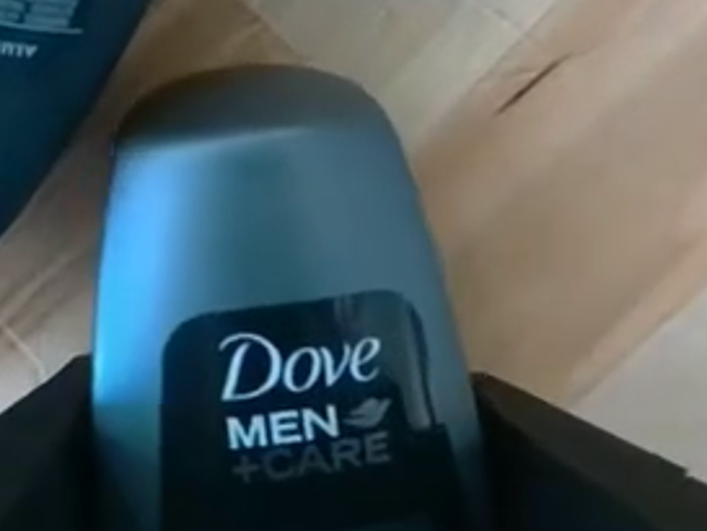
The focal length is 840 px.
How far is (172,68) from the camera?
0.11m

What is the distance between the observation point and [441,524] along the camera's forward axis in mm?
85

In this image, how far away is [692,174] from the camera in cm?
13.2

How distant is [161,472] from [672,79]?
90 mm

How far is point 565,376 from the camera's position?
0.14 m

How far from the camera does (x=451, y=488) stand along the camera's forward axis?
8.6 centimetres

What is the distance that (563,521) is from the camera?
82 mm

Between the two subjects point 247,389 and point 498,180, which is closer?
point 247,389

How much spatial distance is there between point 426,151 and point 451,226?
0.01m

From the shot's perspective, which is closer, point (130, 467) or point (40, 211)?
point (130, 467)

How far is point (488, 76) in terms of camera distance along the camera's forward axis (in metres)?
0.12

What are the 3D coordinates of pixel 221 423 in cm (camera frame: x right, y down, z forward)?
(-1.3, 1.5, 8.1)

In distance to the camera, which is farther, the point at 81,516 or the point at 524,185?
the point at 524,185

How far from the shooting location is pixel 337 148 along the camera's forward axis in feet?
0.28

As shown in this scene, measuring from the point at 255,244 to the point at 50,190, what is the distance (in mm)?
43

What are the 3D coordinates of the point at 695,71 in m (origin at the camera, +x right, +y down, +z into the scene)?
(0.047, -0.027, 0.127)

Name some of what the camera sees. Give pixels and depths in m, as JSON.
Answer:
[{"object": "labelled tube", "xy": [146, 431], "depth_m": 0.082}]

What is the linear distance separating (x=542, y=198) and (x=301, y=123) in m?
0.05
